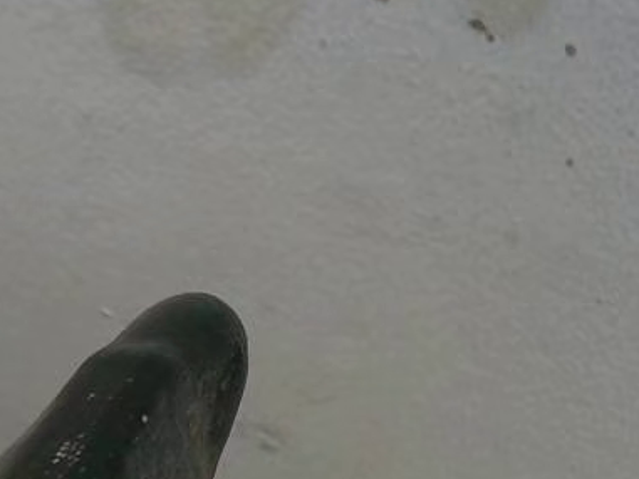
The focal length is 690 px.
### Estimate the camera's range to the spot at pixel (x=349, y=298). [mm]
260 millimeters

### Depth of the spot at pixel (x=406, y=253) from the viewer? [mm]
244 millimeters

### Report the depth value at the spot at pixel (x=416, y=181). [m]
0.233 meters

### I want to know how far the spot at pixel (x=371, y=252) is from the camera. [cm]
25.0 centimeters

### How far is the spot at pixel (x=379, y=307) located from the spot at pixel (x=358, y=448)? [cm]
6.8 centimeters

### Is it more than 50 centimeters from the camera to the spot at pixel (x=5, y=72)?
no

